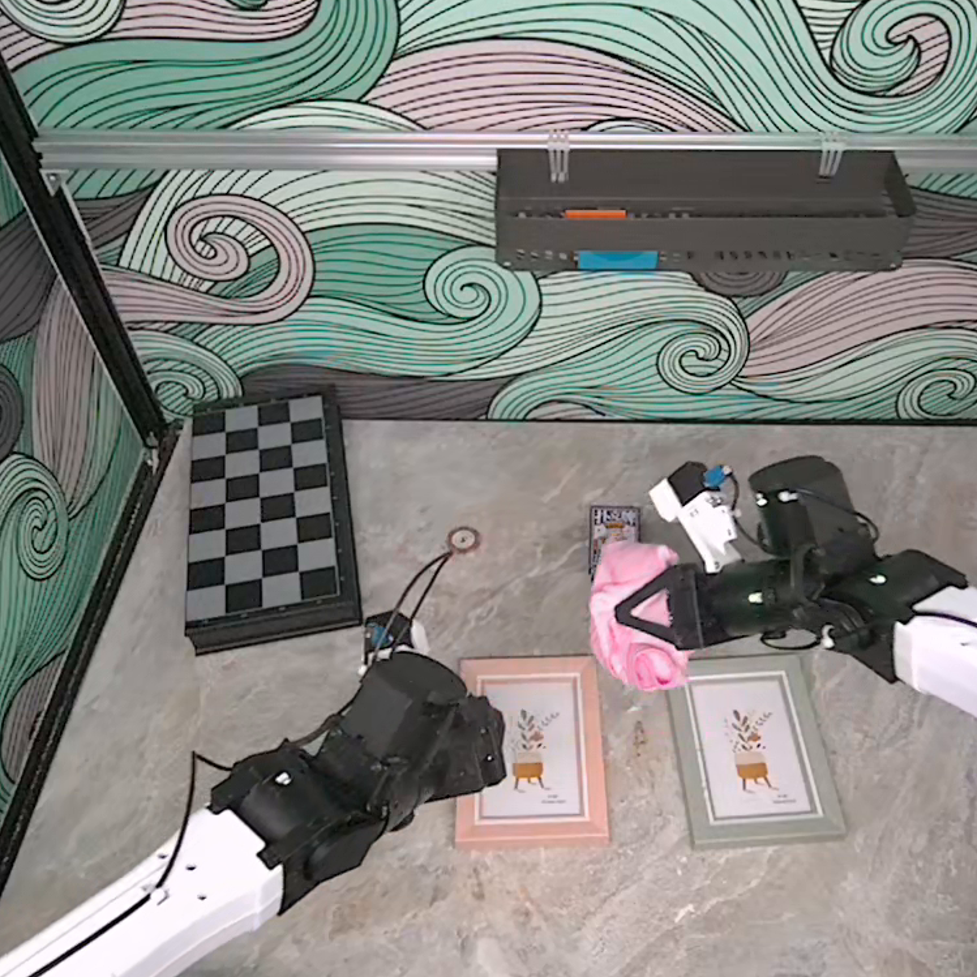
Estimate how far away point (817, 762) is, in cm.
92.1
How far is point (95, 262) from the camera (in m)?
1.086
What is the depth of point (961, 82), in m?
0.936
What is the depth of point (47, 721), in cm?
102.3
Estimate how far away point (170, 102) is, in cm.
95.1
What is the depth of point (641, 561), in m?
0.797
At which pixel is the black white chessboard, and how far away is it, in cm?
(270, 541), 106.6 cm
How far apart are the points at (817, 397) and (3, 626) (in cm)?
98.1
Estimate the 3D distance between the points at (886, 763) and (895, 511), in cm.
33.6
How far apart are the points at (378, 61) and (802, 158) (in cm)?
43.0
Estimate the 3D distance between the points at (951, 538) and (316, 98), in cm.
85.3
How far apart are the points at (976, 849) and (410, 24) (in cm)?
93.7
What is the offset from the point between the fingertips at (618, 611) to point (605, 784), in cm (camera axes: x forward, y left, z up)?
8.6, 0.7, -17.6
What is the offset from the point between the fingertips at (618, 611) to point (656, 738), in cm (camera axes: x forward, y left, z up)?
13.6, -4.6, -14.5
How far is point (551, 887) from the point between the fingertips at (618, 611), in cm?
26.6
